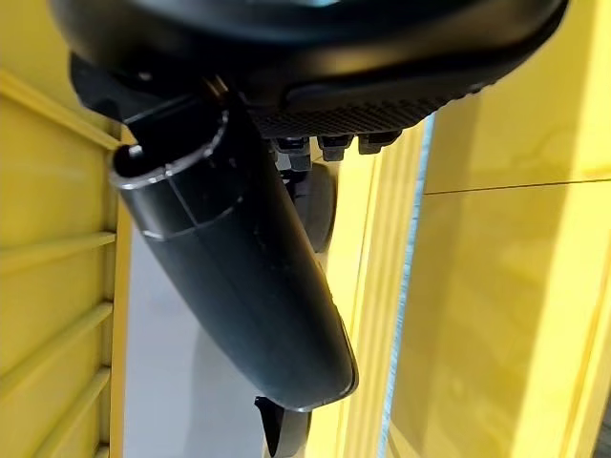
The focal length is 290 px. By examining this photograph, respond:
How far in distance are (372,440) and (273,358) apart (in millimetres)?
281

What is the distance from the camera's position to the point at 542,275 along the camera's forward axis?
452mm

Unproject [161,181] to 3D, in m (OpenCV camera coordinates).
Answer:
(-0.025, -0.010, 0.051)

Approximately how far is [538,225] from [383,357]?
0.382 m

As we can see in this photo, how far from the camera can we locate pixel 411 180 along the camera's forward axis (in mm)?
268

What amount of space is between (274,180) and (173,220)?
22 millimetres

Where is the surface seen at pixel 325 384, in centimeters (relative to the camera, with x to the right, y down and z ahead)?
(0.6, 4.2, 8.4)

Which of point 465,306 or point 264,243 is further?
point 465,306

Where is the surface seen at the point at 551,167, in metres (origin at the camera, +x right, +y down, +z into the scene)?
(0.392, -0.112, 0.462)

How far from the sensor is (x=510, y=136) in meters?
0.540

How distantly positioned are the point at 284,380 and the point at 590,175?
541 millimetres

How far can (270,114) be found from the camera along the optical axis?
6.6 cm

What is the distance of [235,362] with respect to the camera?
0.075 metres

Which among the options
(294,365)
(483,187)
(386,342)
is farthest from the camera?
(483,187)

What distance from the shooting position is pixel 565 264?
1.388ft

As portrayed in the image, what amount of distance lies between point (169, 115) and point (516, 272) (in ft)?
1.930

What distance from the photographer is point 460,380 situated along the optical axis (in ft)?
1.888

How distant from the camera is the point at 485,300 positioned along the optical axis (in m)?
0.545

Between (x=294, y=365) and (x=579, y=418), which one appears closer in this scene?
(x=294, y=365)

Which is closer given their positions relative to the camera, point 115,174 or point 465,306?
point 115,174

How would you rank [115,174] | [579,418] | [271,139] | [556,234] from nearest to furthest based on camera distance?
1. [115,174]
2. [271,139]
3. [579,418]
4. [556,234]

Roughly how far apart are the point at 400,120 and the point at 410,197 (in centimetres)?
21.2

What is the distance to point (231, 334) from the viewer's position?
6.9 cm
